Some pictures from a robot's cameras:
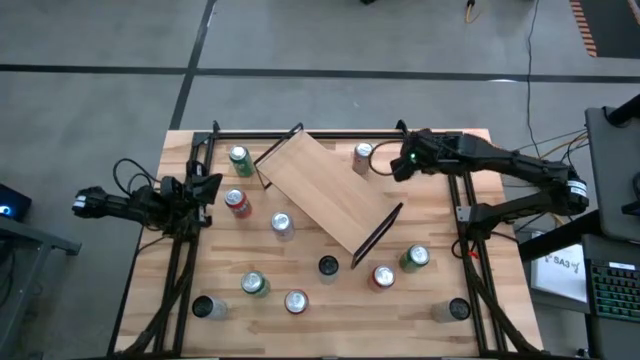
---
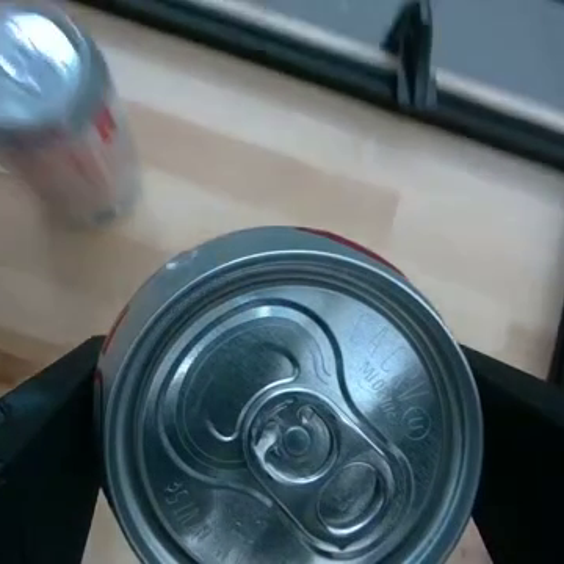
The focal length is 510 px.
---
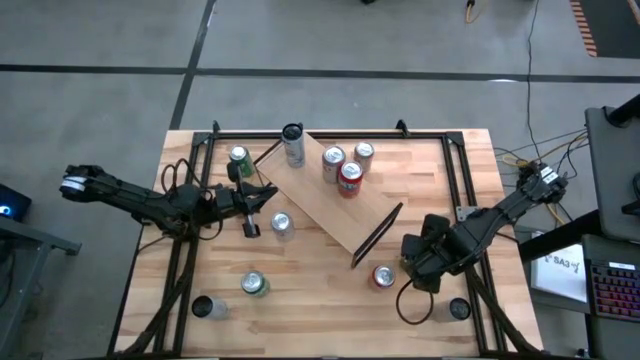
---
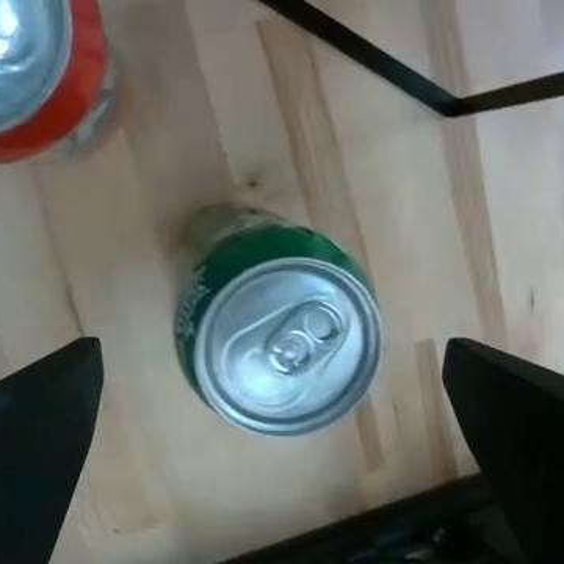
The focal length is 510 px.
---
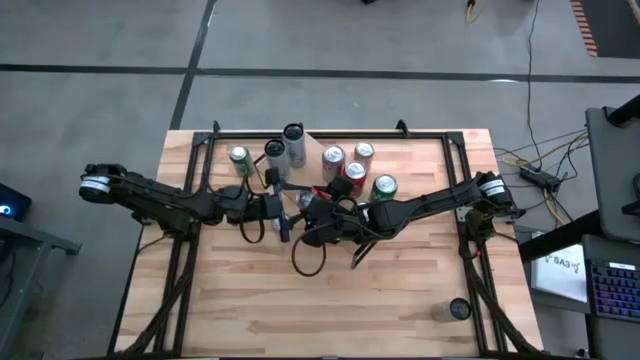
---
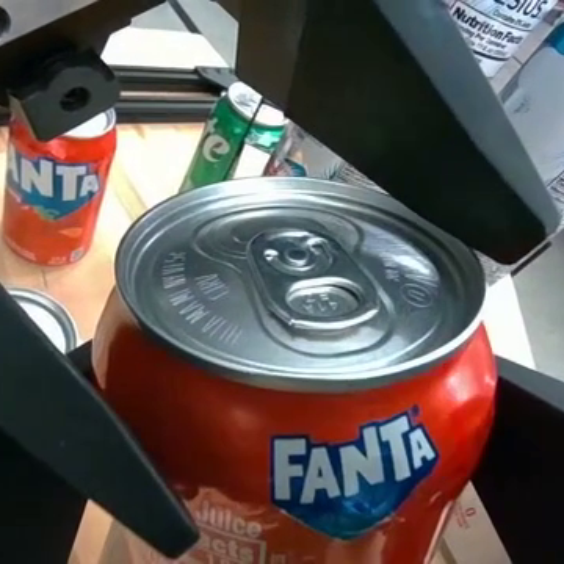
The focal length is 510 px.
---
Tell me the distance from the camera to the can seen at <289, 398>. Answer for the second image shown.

about 7.6 centimetres

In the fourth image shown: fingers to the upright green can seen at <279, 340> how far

about 3.4 centimetres

